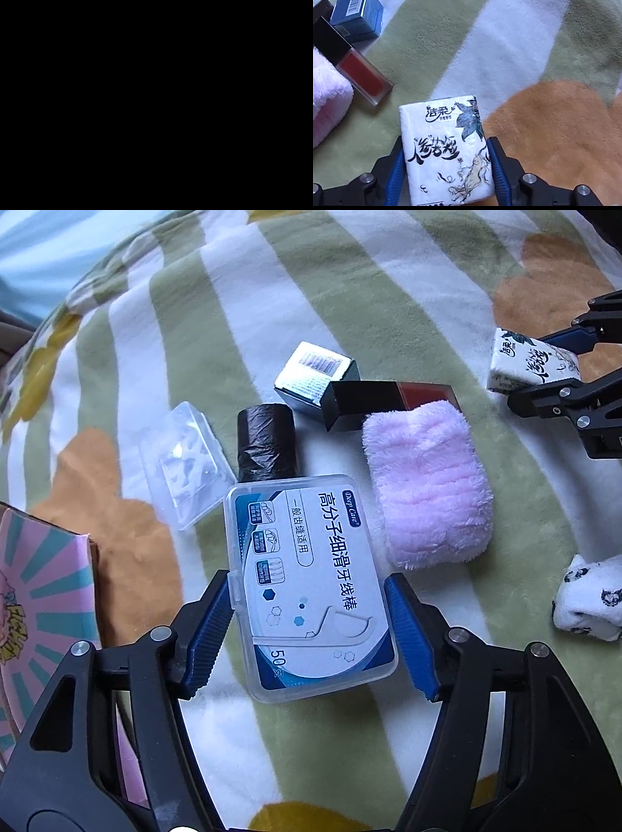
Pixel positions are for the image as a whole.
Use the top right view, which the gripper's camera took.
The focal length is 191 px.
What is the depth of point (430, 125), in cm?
10.5
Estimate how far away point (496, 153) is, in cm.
9.8
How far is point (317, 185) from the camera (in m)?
0.07
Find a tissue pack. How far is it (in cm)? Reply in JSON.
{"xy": [446, 152], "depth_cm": 9.9}
